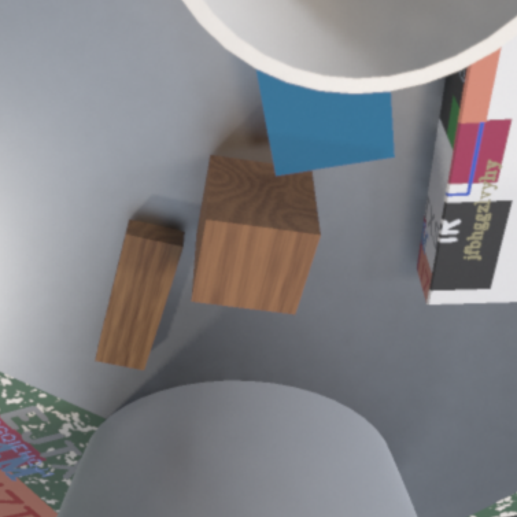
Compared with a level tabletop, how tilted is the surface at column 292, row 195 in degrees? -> 90
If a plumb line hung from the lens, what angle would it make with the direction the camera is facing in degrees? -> 42
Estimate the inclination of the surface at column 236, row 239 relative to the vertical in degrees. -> 90
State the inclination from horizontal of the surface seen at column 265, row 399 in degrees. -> 79
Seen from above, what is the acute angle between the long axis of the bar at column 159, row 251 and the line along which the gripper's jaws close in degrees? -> 76
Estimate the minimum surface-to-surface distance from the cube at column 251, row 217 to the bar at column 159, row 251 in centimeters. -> 0.5
